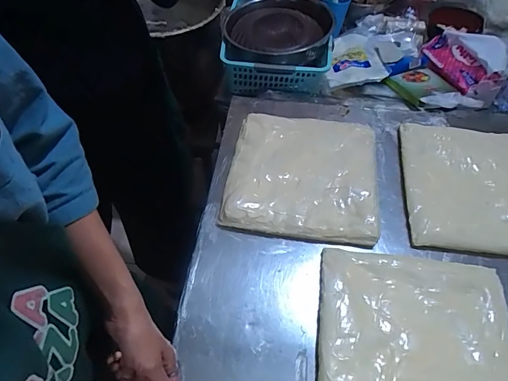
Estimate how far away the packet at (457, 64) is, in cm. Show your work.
Opposite edges: (435, 36), (499, 88)
True span ≈ 18.5 cm
Apparent span = √((499 - 435)² + (88 - 36)²) = 82 px
Focal length ≈ 370 px
Distance from the camera = focal length · true span / apparent span = 370 · 18.5 / 82 = 83.5 cm
